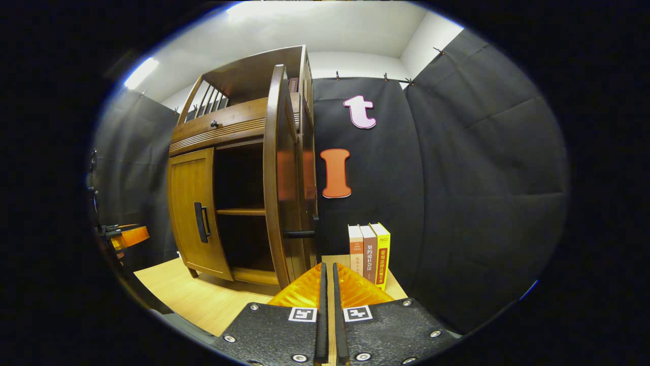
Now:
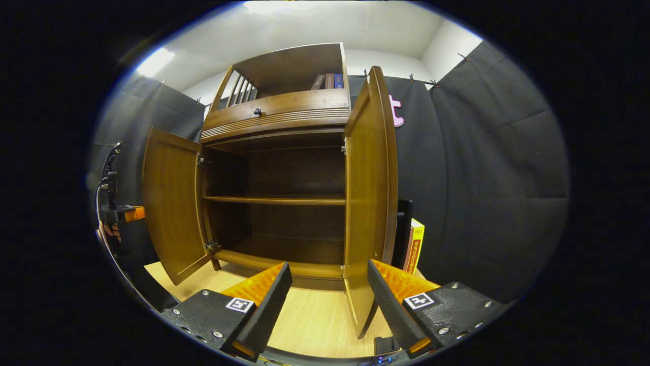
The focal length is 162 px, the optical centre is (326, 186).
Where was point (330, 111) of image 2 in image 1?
hidden
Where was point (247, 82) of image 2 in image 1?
[216, 91]
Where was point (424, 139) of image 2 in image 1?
[397, 139]
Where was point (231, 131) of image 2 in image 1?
[193, 144]
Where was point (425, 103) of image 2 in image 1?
[399, 102]
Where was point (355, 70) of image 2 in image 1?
[327, 72]
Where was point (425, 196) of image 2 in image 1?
[401, 199]
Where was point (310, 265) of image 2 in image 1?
[272, 273]
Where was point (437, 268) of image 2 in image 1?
[420, 273]
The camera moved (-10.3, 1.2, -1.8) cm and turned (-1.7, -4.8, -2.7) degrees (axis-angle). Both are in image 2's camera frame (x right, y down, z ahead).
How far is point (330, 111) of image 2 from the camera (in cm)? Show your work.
In image 1: hidden, so can't triangulate
Depth ≈ 44.8 cm
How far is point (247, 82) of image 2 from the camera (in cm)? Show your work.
In image 1: (216, 91)
Lens distortion: too large to triangulate
Depth ≈ 74.3 cm
